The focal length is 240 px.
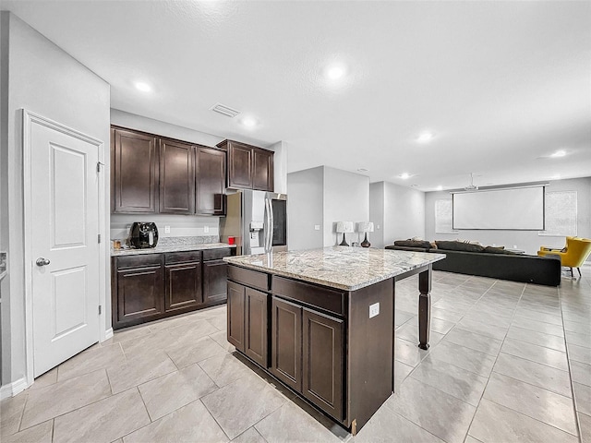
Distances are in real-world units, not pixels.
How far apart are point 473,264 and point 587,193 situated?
5342 mm

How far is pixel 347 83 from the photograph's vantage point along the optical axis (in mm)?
2543

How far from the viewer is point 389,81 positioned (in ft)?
8.20

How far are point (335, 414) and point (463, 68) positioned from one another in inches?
118

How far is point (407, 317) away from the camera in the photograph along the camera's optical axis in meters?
3.21

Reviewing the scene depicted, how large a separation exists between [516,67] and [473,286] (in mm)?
3898

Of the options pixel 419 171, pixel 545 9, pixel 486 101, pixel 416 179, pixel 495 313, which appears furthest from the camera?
pixel 416 179

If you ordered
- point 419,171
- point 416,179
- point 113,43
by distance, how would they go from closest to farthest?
point 113,43 < point 419,171 < point 416,179

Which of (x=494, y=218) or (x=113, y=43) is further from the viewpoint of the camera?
(x=494, y=218)

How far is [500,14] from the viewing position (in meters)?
1.68

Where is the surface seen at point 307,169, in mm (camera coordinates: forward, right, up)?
(6637, 339, 1419)

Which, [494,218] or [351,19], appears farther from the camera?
[494,218]

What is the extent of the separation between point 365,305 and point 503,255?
5.50 metres

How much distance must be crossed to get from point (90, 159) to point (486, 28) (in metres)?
3.60

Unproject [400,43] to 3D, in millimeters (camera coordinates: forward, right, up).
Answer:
(1972, 847, 1436)

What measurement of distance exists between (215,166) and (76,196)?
6.08ft

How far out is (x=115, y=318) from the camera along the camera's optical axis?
9.04 ft

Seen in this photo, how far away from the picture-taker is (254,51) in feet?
6.86

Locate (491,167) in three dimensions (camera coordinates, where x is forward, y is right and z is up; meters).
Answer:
(6.12, 4.93, 1.36)

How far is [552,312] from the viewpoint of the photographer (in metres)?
3.37

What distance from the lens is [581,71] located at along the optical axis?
2277 mm

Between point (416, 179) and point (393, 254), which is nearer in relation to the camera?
point (393, 254)

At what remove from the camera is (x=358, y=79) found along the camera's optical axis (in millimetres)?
2471
